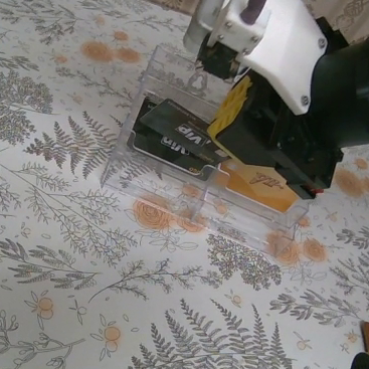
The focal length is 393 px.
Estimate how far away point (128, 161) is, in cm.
41.3
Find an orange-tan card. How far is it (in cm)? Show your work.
Pixel: (268, 189)
Edges: (221, 166), (295, 200)
Size in the image = √((295 − 221)² + (200 − 166)²) = 81 px
Actual size ≈ 8.3 cm
Depth = focal length × actual size / size in the image = 393 × 8.3 / 81 = 40.3 cm
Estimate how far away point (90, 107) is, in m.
0.435
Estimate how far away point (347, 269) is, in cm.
43.4
